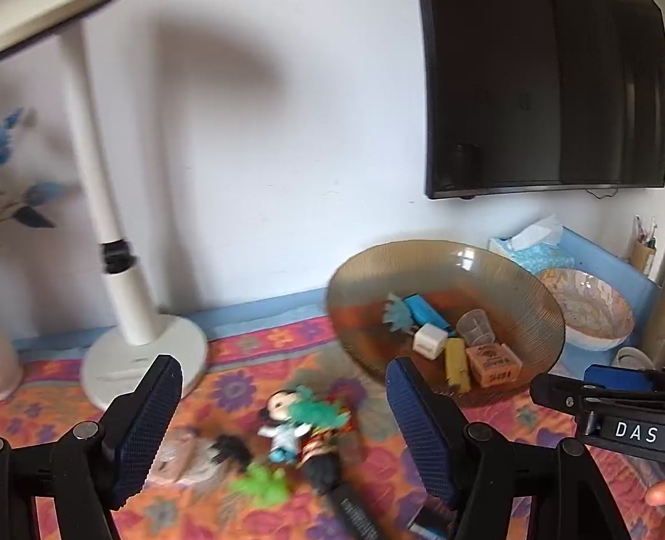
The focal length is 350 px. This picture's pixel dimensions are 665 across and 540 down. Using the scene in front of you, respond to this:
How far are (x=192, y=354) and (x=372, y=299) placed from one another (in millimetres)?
230

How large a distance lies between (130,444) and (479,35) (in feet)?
1.48

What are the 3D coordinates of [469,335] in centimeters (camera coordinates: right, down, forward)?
(16.0, 7.4, 37.7)

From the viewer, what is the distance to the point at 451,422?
8.0 centimetres

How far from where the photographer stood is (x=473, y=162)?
38.6 centimetres

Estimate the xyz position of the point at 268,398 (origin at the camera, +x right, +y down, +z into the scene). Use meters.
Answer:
(-0.061, 0.129, 0.329)

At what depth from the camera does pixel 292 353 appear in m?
0.38

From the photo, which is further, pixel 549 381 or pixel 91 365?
pixel 91 365

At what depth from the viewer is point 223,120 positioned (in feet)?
1.20

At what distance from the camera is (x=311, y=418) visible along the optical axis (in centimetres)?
26.6

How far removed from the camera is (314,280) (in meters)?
0.51

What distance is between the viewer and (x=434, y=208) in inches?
20.64

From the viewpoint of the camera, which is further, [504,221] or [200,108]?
[504,221]

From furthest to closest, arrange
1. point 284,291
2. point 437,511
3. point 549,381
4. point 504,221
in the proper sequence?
point 504,221 > point 284,291 > point 437,511 > point 549,381

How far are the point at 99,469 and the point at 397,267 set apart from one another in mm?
433

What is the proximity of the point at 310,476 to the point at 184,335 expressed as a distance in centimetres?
23.2

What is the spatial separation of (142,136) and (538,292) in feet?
1.66

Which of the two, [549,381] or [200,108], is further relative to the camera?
[200,108]

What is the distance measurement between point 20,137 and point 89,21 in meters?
0.16

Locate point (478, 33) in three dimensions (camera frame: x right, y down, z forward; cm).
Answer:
(17.9, -26.5, 30.8)

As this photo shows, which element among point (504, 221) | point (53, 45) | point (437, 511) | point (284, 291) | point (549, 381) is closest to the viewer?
point (549, 381)

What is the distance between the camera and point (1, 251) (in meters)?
0.31

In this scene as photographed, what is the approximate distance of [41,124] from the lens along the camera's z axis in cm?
27.6
